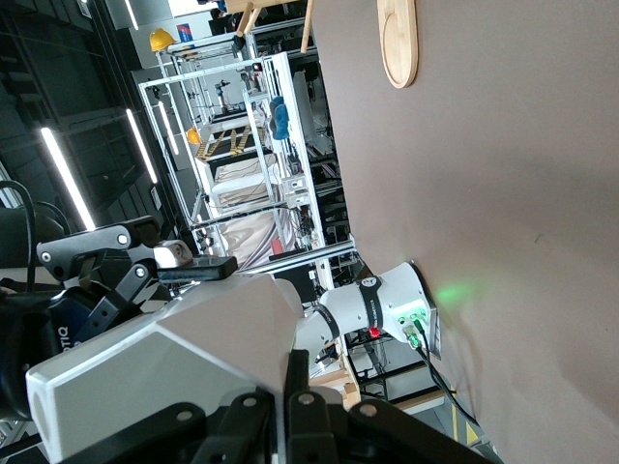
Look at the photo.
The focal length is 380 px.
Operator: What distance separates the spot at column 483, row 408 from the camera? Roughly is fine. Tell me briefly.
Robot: Around 74 centimetres.
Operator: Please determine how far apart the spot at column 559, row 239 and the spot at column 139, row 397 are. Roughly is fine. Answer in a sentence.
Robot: I get 44 centimetres.
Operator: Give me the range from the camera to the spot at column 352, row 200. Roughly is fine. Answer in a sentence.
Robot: The depth is 143 centimetres.
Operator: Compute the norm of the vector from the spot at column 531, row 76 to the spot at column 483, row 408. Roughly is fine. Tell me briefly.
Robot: Close to 62 centimetres.
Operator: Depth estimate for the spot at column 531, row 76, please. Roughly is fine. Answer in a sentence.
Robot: Its depth is about 40 centimetres.
